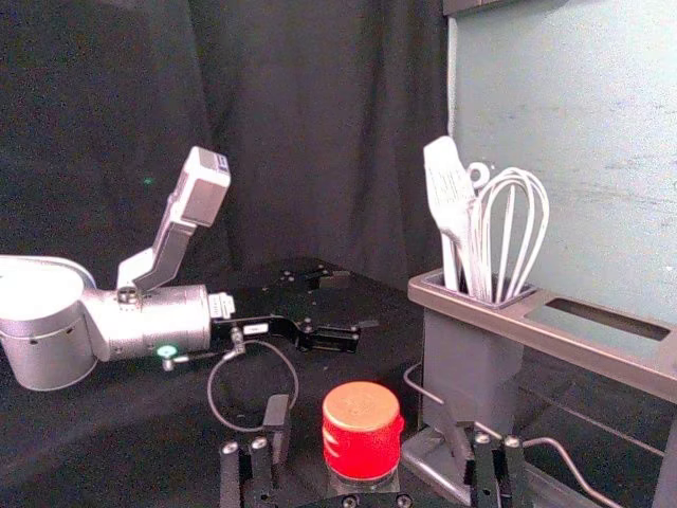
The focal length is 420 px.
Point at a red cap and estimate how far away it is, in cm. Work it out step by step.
Pixel: (363, 431)
Edge pixels: (322, 432), (402, 432)
Span in pixels = 402 - 322 = 80 px
Physical span ~ 3.0 cm
Depth = focal length * physical span / span in pixels = 420 * 3.0 / 80 = 15.8 cm
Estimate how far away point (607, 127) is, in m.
0.672
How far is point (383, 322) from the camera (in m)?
0.602
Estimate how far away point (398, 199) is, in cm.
92.2
